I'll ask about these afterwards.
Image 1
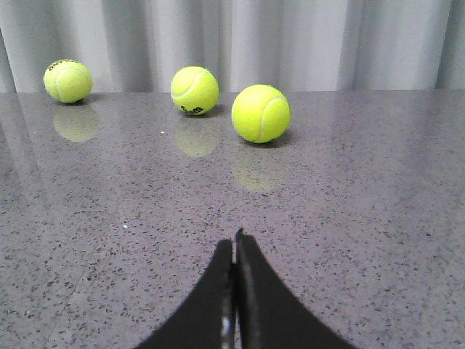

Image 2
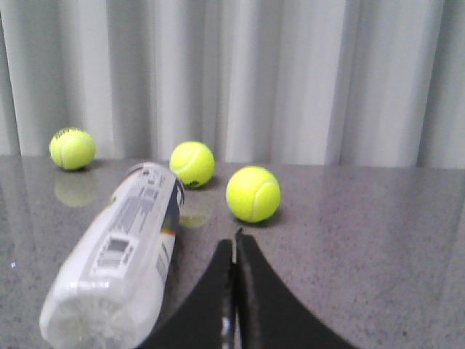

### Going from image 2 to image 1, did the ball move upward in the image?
yes

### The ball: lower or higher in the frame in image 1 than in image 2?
higher

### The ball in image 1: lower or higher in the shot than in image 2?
higher

